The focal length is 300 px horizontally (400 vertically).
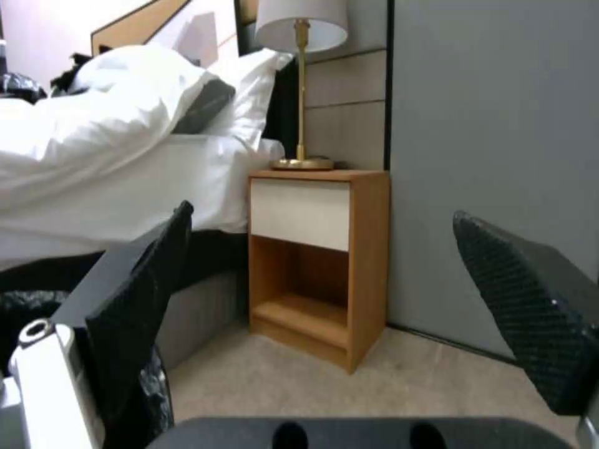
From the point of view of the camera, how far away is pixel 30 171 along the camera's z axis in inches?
21.82

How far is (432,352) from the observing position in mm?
968

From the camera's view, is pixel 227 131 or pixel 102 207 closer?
pixel 102 207

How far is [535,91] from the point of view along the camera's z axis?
81.1cm

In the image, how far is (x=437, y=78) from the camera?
95.1 cm

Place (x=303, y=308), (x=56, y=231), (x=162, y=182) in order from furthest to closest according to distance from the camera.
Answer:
(x=303, y=308)
(x=162, y=182)
(x=56, y=231)

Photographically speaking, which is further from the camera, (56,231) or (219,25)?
(219,25)

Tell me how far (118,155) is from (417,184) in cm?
88.2

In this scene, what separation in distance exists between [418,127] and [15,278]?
1.084 metres

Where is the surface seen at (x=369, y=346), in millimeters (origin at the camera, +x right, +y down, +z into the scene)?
(231, 303, 1009)

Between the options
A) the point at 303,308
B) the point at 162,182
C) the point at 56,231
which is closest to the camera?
the point at 56,231

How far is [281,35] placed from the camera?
1.043 metres

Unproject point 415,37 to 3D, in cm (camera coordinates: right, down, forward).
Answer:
(37.3, -45.7, 97.6)

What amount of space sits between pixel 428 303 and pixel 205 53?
121.7 cm

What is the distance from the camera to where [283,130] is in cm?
129.0

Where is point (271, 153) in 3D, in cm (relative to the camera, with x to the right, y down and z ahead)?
(-11.1, -20.6, 115.6)

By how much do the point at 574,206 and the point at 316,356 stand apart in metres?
0.772

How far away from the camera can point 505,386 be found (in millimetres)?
807

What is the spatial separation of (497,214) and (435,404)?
1.513 feet

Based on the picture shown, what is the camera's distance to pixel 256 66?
115.8cm

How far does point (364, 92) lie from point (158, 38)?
115.1 cm

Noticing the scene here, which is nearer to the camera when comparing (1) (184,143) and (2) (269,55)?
(1) (184,143)

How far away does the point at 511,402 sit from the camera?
748 mm
